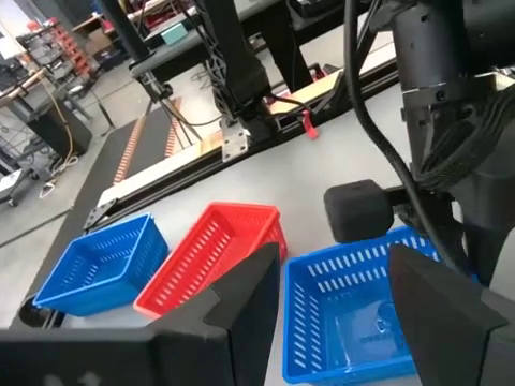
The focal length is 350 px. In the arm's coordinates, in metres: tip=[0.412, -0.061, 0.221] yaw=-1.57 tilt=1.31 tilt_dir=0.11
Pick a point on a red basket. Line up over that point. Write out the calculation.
Red basket: at (234, 226)
Spot straight below the gripper: below the image
Error right in the image ≈ -0.176 m
Error up in the image ≈ 0.262 m
Image right, in the arm's axes = (cos(yaw), sin(yaw)) = (cos(-1.57), sin(-1.57)) = (0.001, -1.000)
Image up, in the arm's axes = (-sin(yaw), cos(yaw)) = (1.000, 0.001)
Move = error right × image right + error up × image up = -0.176 × (0.001, -1.000) + 0.262 × (1.000, 0.001) = (0.262, 0.176) m
Target = tip + move = (0.412, -0.061) + (0.262, 0.176) = (0.674, 0.115) m
Length of the move = √(0.262² + 0.176²) = 0.316 m
Already lined up (within 0.02 m)? 0.316 ≥ 0.02, so no
